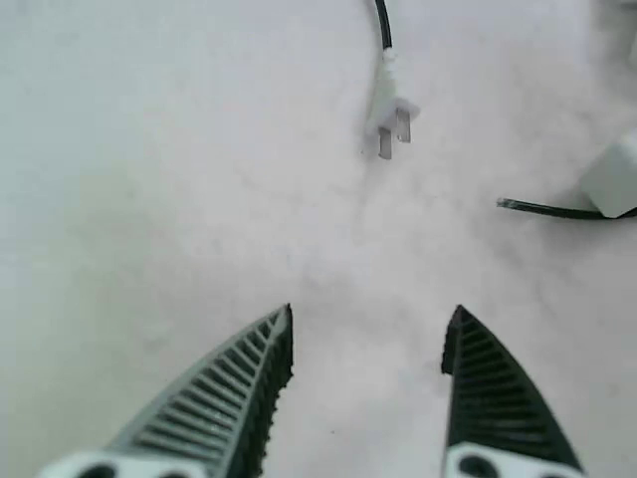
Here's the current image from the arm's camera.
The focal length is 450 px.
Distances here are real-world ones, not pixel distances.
The segment joining the point at (211, 450) and the point at (128, 89) has a length of 208 mm.
Comparing how far the point at (128, 89) and the point at (379, 318) are from the camera, the farther is the point at (128, 89).
Given the point at (561, 387) and the point at (211, 450), the farther one from the lens is the point at (561, 387).
In camera coordinates, the point at (303, 116) has a depth of 209 mm.
